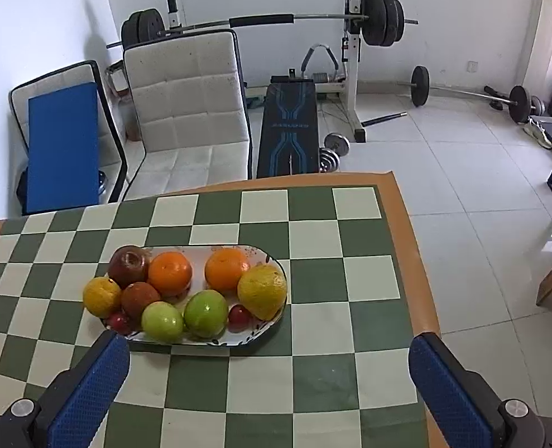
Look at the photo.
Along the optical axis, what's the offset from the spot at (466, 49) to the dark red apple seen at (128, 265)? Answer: -63.1 inches
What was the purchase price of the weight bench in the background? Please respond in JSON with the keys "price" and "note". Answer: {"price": null, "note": "The purchase price cannot be determined from the photograph."}
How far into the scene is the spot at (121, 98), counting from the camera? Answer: 77.3 inches
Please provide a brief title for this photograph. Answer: Fruit Platter in a Home Gym
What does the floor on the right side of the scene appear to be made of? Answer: The floor appears to be made of pale, glossy tiles.
